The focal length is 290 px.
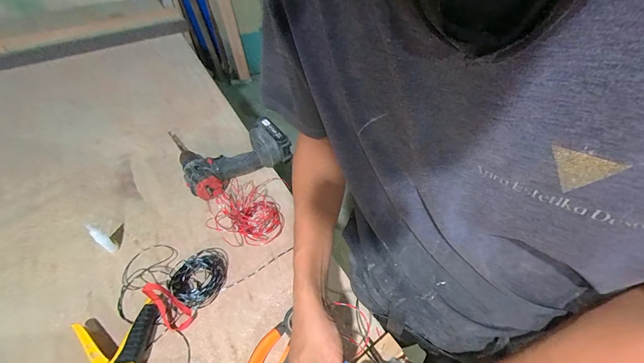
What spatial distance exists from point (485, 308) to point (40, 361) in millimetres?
646

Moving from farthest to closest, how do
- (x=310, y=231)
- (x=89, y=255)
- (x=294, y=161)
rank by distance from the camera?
1. (x=89, y=255)
2. (x=294, y=161)
3. (x=310, y=231)

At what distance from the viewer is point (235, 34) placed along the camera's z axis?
85.55 inches

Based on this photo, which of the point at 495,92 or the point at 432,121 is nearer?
the point at 495,92

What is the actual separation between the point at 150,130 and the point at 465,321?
32.31 inches

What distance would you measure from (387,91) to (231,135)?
2.092ft

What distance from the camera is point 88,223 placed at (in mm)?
625

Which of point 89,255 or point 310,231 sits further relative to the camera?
point 89,255

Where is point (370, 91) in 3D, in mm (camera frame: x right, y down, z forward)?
(38, -70, 229)

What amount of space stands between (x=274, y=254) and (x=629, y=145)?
51.4cm

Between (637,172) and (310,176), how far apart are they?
0.32 m

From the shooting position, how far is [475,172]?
22.3 centimetres

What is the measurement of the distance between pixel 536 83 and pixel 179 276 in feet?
1.83

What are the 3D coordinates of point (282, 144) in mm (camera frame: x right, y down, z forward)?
(-89, -84, 667)

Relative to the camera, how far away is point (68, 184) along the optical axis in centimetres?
68.8

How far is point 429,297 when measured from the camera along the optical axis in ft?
1.06

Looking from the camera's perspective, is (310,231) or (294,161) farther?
(294,161)

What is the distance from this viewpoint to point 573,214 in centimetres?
18.9

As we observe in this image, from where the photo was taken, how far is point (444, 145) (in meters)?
0.22

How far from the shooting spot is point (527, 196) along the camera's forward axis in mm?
202

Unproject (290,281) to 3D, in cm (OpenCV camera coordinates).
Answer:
(-5.7, 18.1, 53.7)

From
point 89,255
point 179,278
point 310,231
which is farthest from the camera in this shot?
point 89,255

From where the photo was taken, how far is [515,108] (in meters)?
0.17
